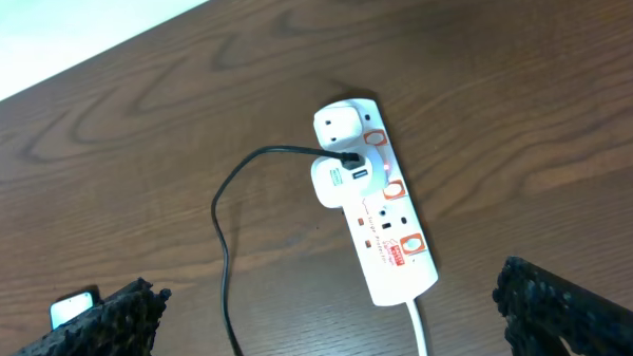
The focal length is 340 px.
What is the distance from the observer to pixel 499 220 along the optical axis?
332 mm

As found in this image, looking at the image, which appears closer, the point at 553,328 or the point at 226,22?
the point at 553,328

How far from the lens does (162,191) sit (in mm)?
430

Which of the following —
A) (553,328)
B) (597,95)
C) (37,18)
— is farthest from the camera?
(37,18)

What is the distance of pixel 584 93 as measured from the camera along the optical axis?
0.328m

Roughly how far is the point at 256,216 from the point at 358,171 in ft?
0.468

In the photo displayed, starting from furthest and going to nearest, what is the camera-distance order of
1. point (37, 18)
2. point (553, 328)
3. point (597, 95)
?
point (37, 18) > point (597, 95) > point (553, 328)

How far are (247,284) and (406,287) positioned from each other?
17.5 cm

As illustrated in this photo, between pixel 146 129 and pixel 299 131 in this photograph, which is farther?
pixel 146 129

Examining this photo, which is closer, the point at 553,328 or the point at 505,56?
the point at 553,328

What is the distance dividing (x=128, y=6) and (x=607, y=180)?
0.560 meters

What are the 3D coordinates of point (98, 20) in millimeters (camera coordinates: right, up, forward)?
(-280, 202, 431)

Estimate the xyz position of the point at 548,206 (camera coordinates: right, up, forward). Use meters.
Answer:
(0.217, -0.027, 0.320)

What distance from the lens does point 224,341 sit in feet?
1.261

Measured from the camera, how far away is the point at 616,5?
0.327 metres

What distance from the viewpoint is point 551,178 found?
1.067 ft

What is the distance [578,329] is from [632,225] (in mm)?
324

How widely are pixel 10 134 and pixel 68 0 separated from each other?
255 millimetres

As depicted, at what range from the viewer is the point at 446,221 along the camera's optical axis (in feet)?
1.128

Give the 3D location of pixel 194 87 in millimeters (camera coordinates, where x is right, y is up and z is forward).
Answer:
(-157, 117, 437)

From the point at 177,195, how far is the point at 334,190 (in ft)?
0.714

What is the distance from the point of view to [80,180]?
18.36 inches

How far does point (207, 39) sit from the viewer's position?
1.445ft
